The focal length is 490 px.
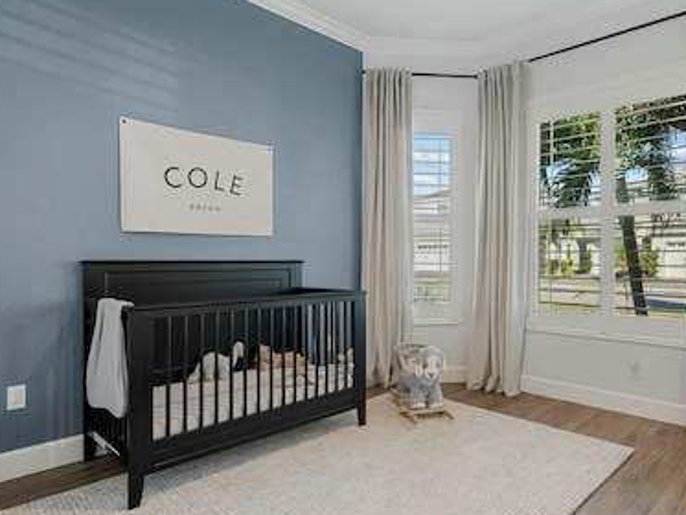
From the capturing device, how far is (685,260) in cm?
264

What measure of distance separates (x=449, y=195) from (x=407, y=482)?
2.34 meters

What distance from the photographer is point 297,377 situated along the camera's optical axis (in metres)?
2.63

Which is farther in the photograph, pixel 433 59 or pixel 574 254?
pixel 433 59

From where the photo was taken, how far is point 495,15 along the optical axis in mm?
3268

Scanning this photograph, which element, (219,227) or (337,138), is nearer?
(219,227)

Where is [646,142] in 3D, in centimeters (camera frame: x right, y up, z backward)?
(193, 73, -283)

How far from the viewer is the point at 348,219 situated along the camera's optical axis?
3780 millimetres

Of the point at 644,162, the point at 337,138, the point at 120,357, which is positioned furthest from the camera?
the point at 337,138

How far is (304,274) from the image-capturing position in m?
3.54

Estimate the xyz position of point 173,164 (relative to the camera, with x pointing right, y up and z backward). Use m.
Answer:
(-0.90, 0.52, -2.85)

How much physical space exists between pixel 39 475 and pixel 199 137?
6.02ft

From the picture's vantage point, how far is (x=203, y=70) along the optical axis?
2995 mm

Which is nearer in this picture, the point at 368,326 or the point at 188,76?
the point at 188,76

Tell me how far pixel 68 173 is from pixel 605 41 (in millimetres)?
3247

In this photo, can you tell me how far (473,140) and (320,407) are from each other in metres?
2.35

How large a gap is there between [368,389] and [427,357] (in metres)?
0.85

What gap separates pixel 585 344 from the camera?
3.14 metres

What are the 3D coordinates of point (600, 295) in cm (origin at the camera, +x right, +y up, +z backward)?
(175, -25, -307)

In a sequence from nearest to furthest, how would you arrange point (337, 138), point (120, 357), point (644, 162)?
point (120, 357) < point (644, 162) < point (337, 138)

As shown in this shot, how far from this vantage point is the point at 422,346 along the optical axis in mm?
3081

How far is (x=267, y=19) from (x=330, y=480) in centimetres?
281

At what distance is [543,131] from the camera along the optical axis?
11.2 ft
